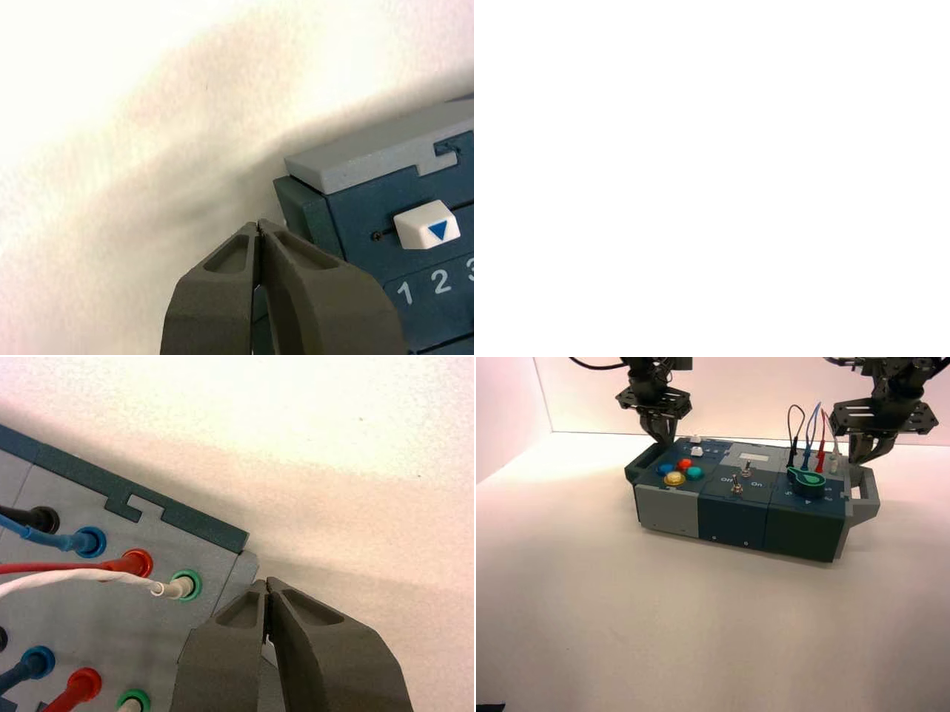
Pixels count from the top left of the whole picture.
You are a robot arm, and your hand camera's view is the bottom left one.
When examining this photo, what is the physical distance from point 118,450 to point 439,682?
28.3cm

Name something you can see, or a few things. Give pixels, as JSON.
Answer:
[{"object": "green socket", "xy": [198, 585]}, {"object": "white wire", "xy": [45, 578]}]

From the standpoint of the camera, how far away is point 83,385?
23.3 cm

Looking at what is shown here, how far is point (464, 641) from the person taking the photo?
21.6 centimetres

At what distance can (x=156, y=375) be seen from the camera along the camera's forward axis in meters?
0.23

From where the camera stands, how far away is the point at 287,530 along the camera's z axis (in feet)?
0.73

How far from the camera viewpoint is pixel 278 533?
0.22 meters

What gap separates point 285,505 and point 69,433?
167mm

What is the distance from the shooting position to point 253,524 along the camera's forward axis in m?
0.23

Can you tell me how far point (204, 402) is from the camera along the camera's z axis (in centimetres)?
22.9

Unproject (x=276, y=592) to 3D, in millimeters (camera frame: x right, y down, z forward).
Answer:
(15, 22, 117)

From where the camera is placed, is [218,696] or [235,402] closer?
[218,696]

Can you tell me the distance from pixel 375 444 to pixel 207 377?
13.0cm

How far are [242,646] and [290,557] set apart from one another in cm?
15.3

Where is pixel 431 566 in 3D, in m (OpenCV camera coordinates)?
(0.138, 0.023, 0.218)

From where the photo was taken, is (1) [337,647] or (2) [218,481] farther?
(2) [218,481]

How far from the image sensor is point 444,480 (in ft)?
0.72
